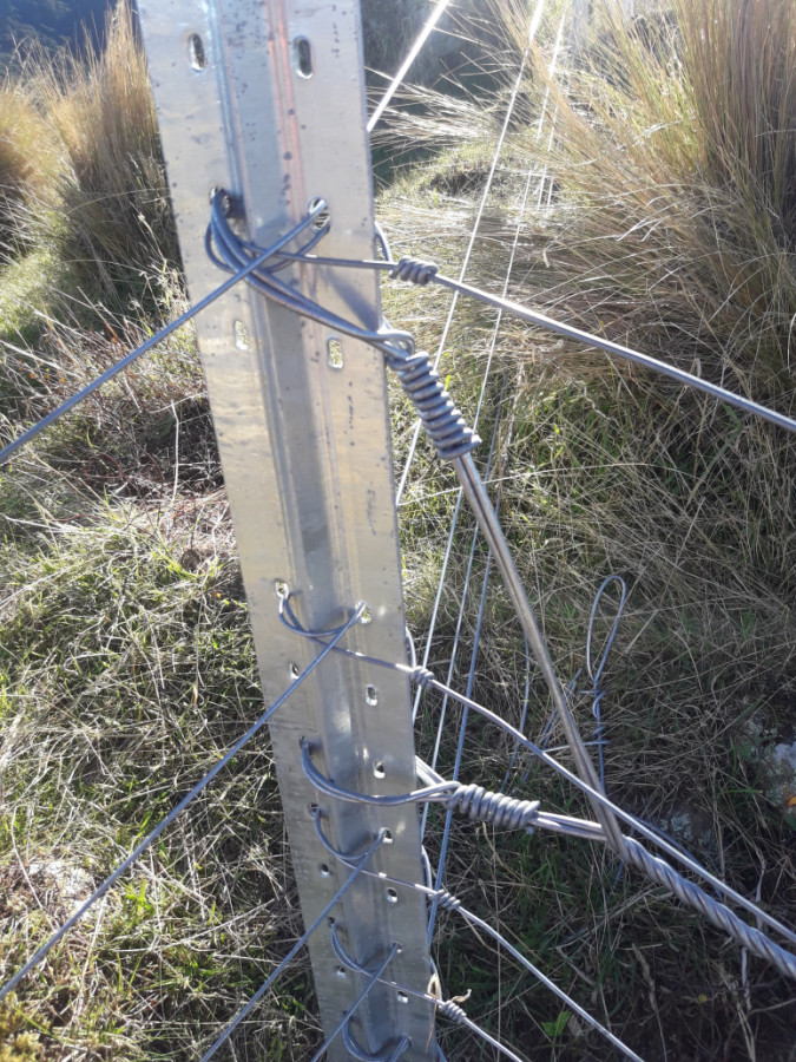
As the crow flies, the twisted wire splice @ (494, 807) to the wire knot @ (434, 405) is 5.8 inches.
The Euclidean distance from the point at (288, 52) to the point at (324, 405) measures 4.2 inches.
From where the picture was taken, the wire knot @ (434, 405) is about 14.0 inches away.
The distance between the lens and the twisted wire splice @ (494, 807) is 16.1 inches.
